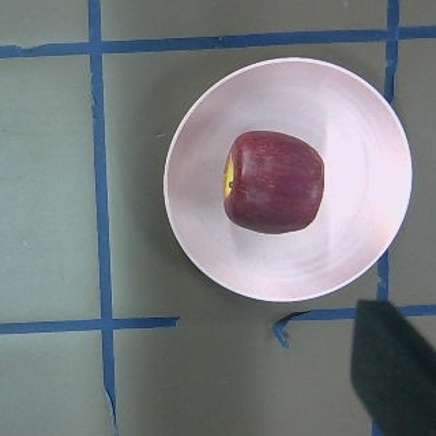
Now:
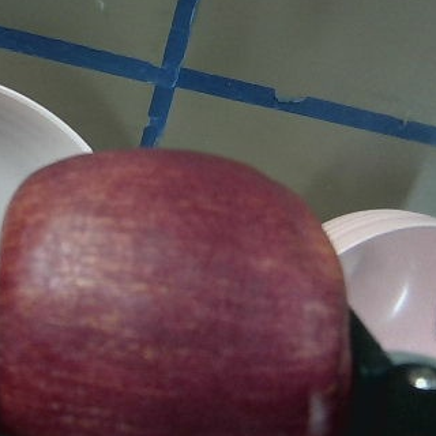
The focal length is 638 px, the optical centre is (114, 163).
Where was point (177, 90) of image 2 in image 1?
[400, 41]
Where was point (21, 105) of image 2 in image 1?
[322, 67]
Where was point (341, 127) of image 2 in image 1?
out of view
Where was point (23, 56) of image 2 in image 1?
[307, 45]
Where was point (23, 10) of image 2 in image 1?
[302, 19]
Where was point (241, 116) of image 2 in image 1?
out of view
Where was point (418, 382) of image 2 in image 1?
on the gripper
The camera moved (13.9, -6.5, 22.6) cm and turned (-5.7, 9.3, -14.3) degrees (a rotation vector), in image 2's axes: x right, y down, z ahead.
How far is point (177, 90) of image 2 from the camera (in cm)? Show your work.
Match in image 1: (400, 41)
Lens distortion: small
Without the rotation = (400, 41) rotated by (5.7, -9.3, 14.3) degrees = (315, 43)
Parallax in x = 315 − 177 = 138 px
Pixels from centre = 315 − 114 = 201 px
Depth = (focal length × move right − pixels from centre × move ahead) ÷ parallax = (638 × 13.9 − 201 × 22.6) ÷ 138 = (8868.2 − 4542.6) ÷ 138 = 4325.6 ÷ 138 = 31.3 cm
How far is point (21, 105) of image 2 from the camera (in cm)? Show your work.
Match in image 1: (322, 67)
Lens distortion: small
Without the rotation = (322, 67) rotated by (5.7, -9.3, 14.3) degrees = (240, 48)
Parallax in x = 240 − 21 = 219 px
Pixels from centre = 240 − 114 = 126 px
Depth = (focal length × move right − pixels from centre × move ahead) ÷ parallax = (638 × 13.9 − 126 × 22.6) ÷ 219 = (8868.2 − 2847.6) ÷ 219 = 6020.6 ÷ 219 = 27.5 cm
